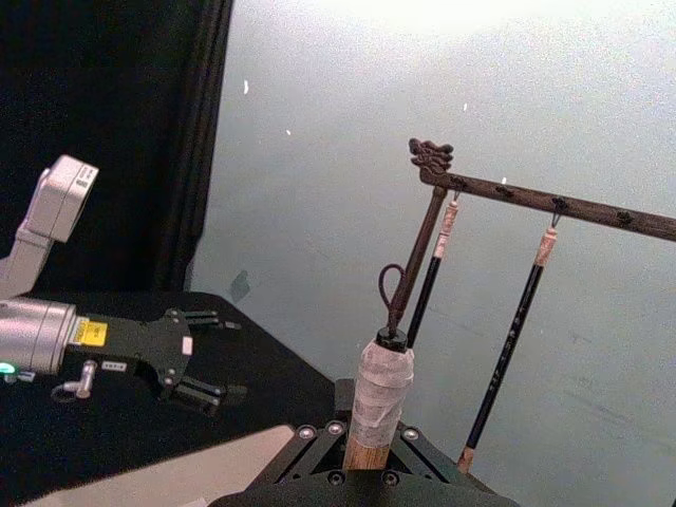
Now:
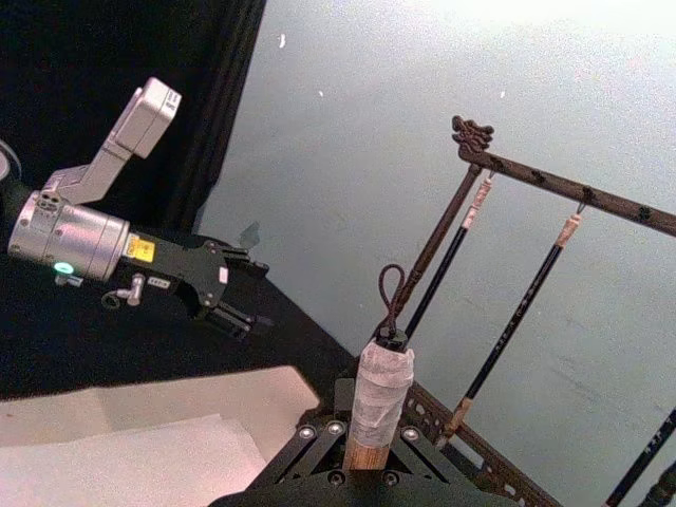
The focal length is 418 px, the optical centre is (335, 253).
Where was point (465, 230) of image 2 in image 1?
[438, 260]
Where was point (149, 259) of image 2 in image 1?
[100, 342]
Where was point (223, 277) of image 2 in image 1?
[187, 348]
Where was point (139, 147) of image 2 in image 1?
[56, 231]
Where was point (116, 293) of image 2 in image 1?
[63, 386]
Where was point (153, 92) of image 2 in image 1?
[61, 171]
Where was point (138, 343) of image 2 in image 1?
[116, 427]
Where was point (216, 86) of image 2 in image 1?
[187, 140]
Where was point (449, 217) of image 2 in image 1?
[421, 246]
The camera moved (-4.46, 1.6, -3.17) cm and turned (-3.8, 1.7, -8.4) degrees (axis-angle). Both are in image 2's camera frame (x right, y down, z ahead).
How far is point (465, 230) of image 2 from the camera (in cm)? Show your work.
Match in image 1: (438, 260)
Lens distortion: small
Corrected for the turn = (438, 260) rotated by (3.8, -1.7, 8.4) degrees = (425, 246)
Shift in x = 425 − 465 = -40 px
Pixels from centre = 425 − 335 = 90 px
Depth = (focal length × move right − pixels from centre × move ahead) / shift = (418 × (-4.46) − 90 × (-3.17)) / (-40) = (-1864.28 − (-285.3)) / (-40) = -1578.98 / (-40) = 39.5 cm
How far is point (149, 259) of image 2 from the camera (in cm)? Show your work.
Match in image 1: (100, 342)
Lens distortion: small
Corrected for the turn = (100, 342) rotated by (3.8, -1.7, 8.4) degrees = (77, 278)
Shift in x = 77 − 149 = -72 px
Pixels from centre = 77 − 335 = -258 px
Depth = (focal length × move right − pixels from centre × move ahead) / shift = (418 × (-4.46) − (-258) × (-3.17)) / (-72) = (-1864.28 − 817.86) / (-72) = -2682.14 / (-72) = 37.3 cm
